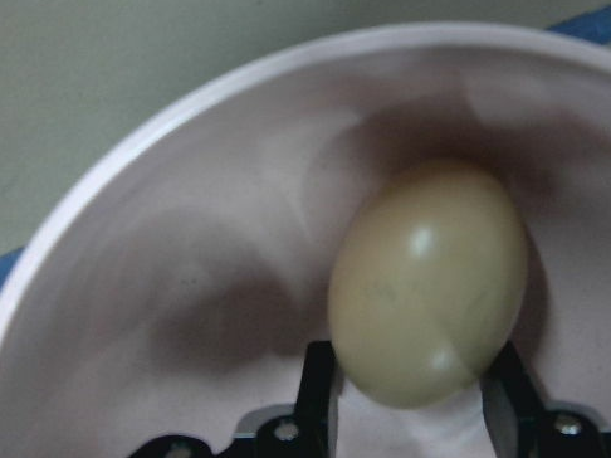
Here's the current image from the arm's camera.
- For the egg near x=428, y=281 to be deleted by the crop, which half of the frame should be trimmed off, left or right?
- right
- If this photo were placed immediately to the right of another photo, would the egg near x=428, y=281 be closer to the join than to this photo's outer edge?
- no
